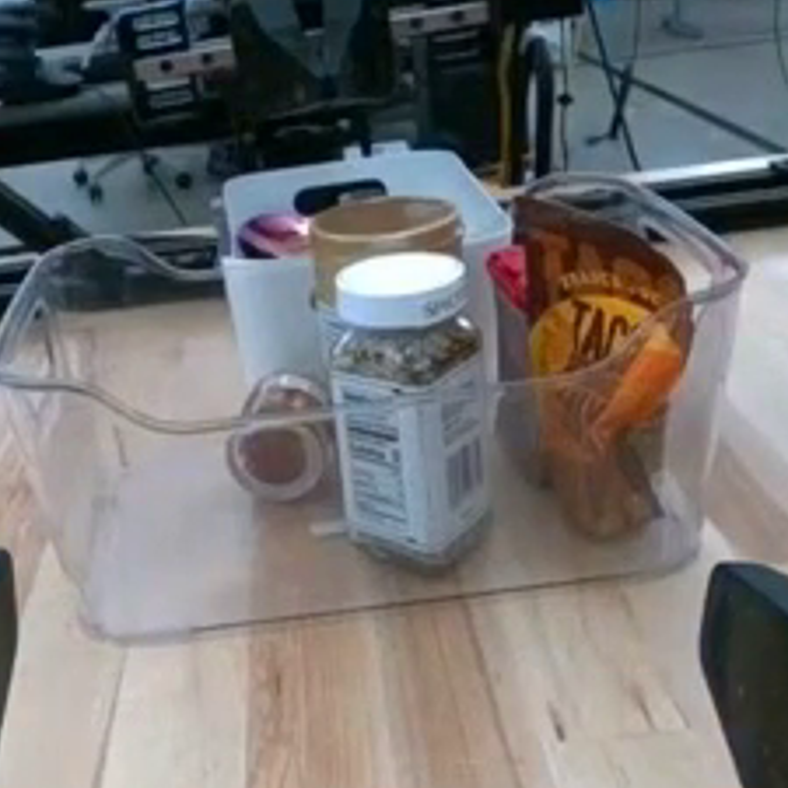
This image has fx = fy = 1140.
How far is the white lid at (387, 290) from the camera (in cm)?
37.7
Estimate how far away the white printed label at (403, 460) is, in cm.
39.1
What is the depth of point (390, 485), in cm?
39.5
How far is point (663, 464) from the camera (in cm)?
39.5
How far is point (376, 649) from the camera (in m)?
0.385
